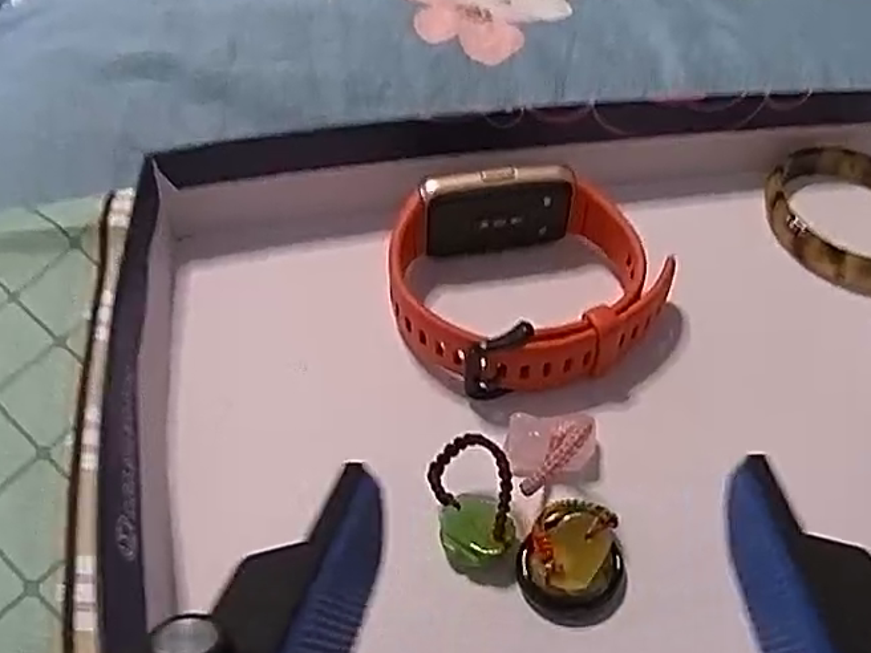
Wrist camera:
**Check this for me: is the orange smartwatch wider than 10 centimeters?**
Nope

**Using the orange smartwatch as the origin, is the green pendant up or down along the image's vertical axis?**
Down

